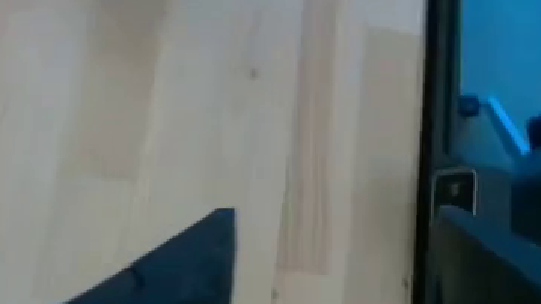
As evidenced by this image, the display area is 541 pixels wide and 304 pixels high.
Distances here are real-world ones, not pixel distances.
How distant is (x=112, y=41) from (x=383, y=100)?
0.19 metres

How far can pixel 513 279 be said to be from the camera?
73 millimetres

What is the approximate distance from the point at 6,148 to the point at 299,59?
7.61 inches

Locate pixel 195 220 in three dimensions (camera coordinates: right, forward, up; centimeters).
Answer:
(-4.7, 30.4, -4.2)

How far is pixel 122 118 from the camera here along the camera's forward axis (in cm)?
30.6

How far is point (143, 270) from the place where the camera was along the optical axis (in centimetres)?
7.4

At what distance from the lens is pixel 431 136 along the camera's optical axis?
0.34 meters

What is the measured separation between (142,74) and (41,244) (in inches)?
4.68

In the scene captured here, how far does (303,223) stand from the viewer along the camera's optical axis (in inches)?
12.54

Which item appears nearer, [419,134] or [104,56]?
[104,56]

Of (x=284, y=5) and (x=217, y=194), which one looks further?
(x=284, y=5)

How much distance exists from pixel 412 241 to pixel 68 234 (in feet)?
0.72

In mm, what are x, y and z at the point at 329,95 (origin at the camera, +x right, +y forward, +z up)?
(41, 339, 39)

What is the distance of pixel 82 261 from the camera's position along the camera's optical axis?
285 mm

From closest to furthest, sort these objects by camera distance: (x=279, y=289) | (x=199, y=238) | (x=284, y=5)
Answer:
(x=199, y=238), (x=279, y=289), (x=284, y=5)

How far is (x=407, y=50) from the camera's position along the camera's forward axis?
358 millimetres

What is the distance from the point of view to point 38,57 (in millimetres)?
301

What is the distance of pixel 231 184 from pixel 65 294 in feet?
0.38

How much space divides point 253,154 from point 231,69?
59 mm

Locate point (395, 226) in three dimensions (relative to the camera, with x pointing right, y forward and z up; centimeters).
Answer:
(8.5, 33.2, -5.1)

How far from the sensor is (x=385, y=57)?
0.35 meters

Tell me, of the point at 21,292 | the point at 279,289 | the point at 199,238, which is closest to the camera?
the point at 199,238
